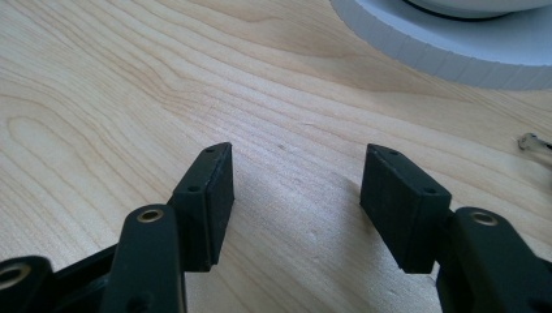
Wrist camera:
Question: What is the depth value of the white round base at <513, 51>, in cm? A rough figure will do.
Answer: About 13 cm.

